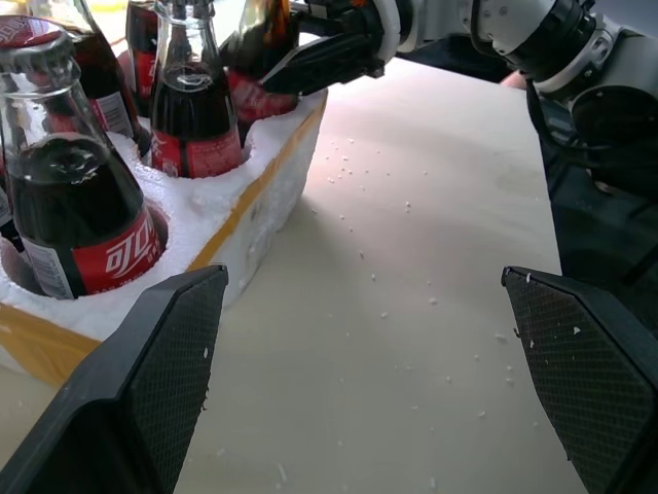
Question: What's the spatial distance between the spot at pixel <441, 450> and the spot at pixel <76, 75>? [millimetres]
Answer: approx. 248 mm

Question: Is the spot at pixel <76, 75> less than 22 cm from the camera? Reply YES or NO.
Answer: YES

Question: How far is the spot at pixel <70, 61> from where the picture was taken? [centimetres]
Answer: approx. 13.3 cm

